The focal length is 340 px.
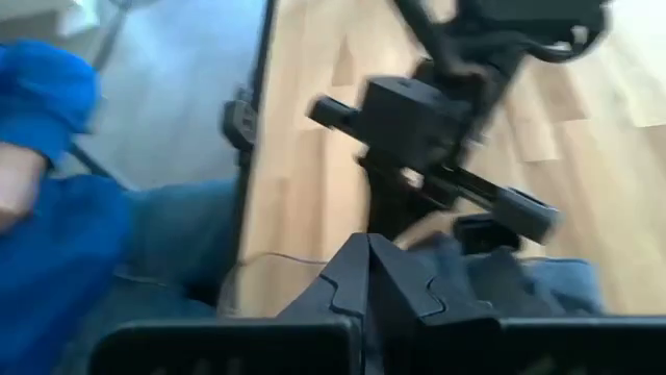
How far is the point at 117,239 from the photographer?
0.54 metres

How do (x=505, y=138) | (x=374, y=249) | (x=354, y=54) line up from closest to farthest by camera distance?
(x=374, y=249) → (x=505, y=138) → (x=354, y=54)

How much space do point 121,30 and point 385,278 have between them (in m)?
2.84

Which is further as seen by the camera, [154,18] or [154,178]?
[154,18]

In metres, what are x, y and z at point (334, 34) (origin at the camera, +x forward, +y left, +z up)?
(0.524, 0.006, 0.241)

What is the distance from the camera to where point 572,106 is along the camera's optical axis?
384 millimetres

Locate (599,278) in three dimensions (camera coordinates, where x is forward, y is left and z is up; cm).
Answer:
(30.4, -23.8, -8.1)

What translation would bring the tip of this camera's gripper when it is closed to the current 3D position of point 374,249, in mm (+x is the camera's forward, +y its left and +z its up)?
(-18, 1, 2)

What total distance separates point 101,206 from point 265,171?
1.031 ft

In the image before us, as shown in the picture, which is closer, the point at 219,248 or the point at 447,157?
the point at 447,157

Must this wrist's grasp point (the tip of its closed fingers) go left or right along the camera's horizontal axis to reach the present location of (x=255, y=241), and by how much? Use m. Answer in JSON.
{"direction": "left", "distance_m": 0.106}

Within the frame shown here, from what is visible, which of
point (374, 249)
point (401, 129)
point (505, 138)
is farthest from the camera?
point (505, 138)

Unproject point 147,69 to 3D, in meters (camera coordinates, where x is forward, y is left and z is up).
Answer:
(2.001, 1.145, 0.720)

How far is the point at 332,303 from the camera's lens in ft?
0.20

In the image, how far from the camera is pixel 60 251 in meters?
0.47

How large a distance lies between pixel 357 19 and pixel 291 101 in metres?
0.18

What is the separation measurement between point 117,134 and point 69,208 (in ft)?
5.07

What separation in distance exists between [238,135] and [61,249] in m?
0.31

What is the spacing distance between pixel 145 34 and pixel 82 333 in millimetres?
2244

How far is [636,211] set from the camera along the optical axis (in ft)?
1.06

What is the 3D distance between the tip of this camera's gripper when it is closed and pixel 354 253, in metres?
0.02

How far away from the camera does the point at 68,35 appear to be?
7.658 feet

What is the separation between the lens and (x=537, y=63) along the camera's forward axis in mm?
422

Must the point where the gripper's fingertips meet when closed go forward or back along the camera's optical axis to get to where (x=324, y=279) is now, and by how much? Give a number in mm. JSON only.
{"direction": "back", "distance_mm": 37}

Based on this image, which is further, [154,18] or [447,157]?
[154,18]

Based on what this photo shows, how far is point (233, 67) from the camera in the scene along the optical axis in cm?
184.8

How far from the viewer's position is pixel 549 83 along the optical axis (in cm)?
40.4
